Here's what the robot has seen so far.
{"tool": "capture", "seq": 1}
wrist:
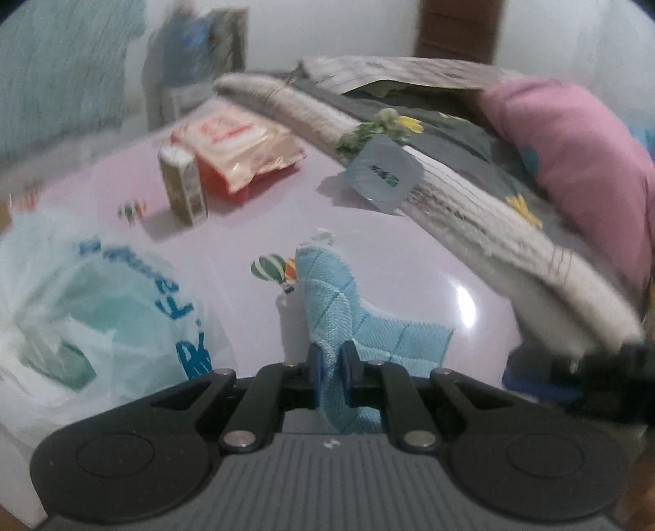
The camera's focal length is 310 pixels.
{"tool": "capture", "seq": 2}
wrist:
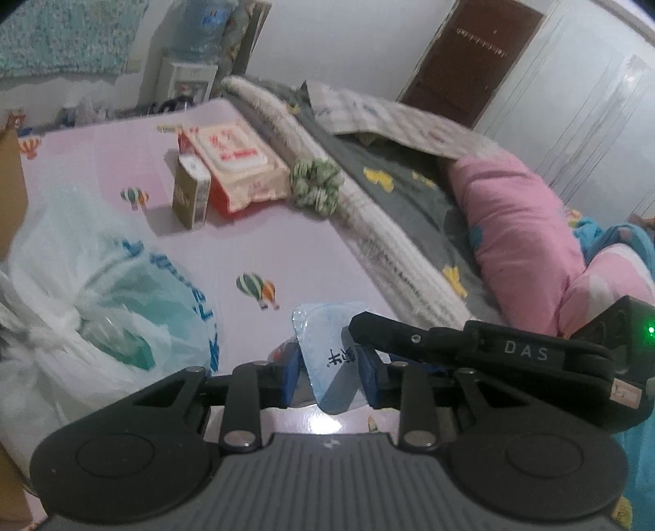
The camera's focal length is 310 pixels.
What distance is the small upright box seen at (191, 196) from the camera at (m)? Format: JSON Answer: {"estimate_m": 0.303}
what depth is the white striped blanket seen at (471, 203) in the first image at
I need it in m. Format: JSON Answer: {"estimate_m": 0.284}
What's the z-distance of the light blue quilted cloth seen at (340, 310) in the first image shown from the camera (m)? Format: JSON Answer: {"estimate_m": 0.146}
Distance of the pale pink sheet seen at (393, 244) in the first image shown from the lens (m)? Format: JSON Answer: {"estimate_m": 0.278}
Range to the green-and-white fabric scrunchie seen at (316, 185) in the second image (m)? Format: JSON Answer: {"estimate_m": 0.414}
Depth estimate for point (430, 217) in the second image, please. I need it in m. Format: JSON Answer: {"estimate_m": 0.536}
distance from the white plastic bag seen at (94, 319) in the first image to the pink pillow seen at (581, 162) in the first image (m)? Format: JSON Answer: {"estimate_m": 0.489}
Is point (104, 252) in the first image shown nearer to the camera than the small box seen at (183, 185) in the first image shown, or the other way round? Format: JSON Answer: {"estimate": "point (104, 252) in the first image shown"}
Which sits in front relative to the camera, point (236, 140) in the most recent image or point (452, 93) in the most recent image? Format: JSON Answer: {"estimate": "point (236, 140) in the most recent image"}
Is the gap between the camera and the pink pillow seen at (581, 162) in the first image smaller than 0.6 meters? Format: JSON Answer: {"estimate": true}
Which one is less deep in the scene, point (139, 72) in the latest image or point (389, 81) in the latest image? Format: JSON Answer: {"estimate": "point (139, 72) in the latest image"}
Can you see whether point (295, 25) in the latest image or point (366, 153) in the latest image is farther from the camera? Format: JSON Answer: {"estimate": "point (295, 25) in the latest image"}
